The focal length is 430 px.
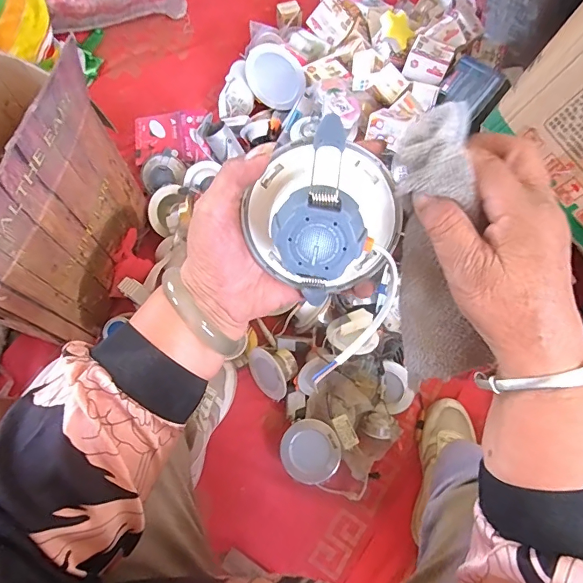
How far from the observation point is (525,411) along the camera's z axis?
0.225 m

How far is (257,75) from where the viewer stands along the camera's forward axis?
0.910m

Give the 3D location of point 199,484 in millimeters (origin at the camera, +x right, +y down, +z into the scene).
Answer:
(-161, 337, 750)

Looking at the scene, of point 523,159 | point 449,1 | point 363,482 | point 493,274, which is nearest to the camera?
point 493,274

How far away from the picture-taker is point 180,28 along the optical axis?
3.668ft

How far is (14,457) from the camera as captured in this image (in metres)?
0.256

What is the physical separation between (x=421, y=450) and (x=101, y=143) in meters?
0.731

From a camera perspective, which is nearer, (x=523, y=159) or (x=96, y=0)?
(x=523, y=159)

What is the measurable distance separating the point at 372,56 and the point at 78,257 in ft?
2.361

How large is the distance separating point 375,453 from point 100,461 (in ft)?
1.972

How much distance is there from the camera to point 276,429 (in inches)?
30.76

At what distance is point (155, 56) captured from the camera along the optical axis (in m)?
1.098

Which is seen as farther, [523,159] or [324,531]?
[324,531]

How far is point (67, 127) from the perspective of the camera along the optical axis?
21.08 inches

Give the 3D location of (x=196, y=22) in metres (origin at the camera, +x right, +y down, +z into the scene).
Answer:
(-0.249, -0.700, 1.120)

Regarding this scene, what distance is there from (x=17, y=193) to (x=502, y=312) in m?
0.496

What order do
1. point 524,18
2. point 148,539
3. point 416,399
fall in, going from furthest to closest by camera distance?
point 524,18
point 416,399
point 148,539

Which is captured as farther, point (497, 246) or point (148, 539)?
point (148, 539)

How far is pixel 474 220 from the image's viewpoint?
234 millimetres

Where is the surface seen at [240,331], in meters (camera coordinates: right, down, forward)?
(-0.037, 0.029, 0.312)

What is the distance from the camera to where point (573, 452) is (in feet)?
0.708

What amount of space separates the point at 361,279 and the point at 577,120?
608 millimetres

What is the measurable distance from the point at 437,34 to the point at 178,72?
24.45 inches
